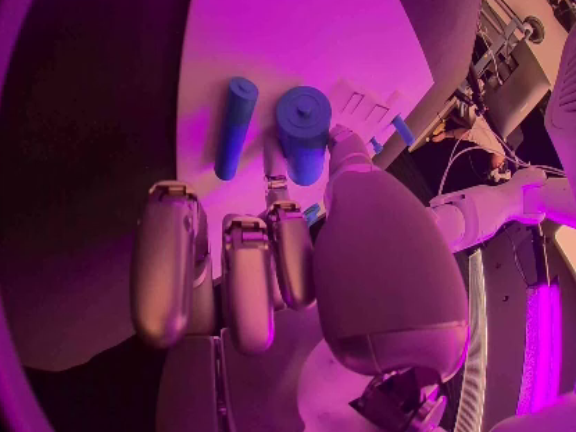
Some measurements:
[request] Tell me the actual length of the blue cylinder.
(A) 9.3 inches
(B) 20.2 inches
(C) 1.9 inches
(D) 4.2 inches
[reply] C
